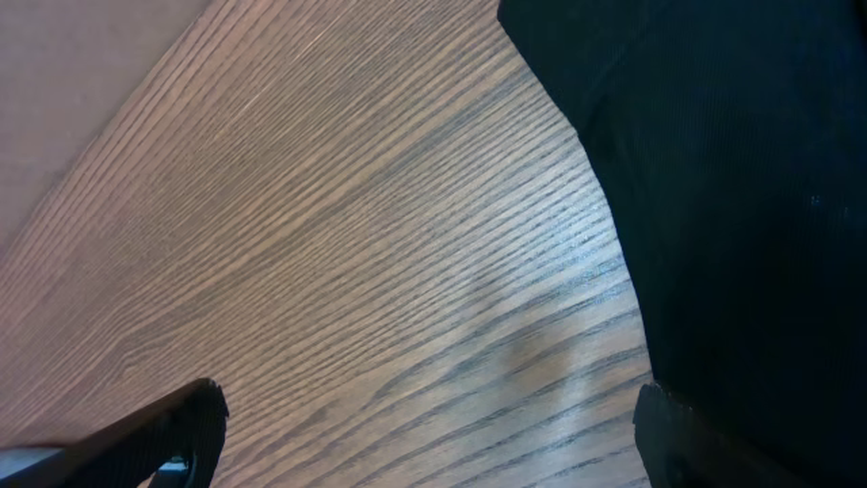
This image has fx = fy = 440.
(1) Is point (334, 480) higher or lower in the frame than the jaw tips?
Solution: lower
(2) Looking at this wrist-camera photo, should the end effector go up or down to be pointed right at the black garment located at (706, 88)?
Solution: up
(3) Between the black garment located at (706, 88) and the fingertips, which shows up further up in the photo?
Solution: the black garment located at (706, 88)
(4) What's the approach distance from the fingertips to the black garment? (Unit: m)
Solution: 0.078
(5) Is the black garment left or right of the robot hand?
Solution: right
